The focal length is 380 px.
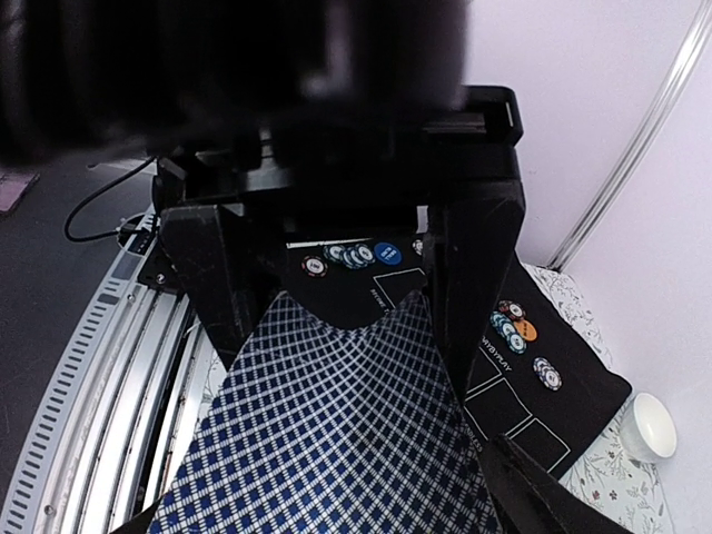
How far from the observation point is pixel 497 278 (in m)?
0.086

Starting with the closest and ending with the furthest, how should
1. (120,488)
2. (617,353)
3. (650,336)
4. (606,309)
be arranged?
1. (120,488)
2. (650,336)
3. (617,353)
4. (606,309)

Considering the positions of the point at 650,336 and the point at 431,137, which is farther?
the point at 650,336

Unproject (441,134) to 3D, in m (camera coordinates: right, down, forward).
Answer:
(0.020, -0.032, 0.087)

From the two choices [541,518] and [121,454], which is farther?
[121,454]

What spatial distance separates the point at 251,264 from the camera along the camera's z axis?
3.98 inches

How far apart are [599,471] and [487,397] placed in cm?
22.2

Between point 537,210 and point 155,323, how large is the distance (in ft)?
2.426

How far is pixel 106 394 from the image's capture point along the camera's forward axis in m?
0.325

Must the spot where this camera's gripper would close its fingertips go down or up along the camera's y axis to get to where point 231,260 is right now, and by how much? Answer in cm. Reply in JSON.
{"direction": "up", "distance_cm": 5.3}

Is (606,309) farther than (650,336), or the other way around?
(606,309)

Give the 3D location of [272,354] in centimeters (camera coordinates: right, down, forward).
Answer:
(-2.0, 2.1, 8.7)

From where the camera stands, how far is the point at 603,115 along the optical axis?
589mm

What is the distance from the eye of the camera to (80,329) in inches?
14.32

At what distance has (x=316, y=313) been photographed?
0.498 metres

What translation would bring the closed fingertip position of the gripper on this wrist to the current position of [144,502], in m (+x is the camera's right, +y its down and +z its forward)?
(-0.205, 0.174, 0.179)

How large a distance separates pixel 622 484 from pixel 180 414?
0.613 meters

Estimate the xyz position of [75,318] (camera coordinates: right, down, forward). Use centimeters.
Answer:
(-34.4, 6.5, 37.0)

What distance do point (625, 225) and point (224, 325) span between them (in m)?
0.815

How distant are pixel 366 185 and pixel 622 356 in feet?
2.439

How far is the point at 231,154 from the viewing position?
0.091 m

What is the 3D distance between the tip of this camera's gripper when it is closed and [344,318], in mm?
413

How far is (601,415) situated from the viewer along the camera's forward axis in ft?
1.558

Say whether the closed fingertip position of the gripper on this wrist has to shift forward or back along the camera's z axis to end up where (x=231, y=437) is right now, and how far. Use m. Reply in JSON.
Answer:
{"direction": "back", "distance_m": 0.026}

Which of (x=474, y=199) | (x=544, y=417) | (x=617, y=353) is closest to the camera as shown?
(x=474, y=199)

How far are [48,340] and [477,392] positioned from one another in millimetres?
549

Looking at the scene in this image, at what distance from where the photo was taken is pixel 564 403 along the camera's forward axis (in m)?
0.490
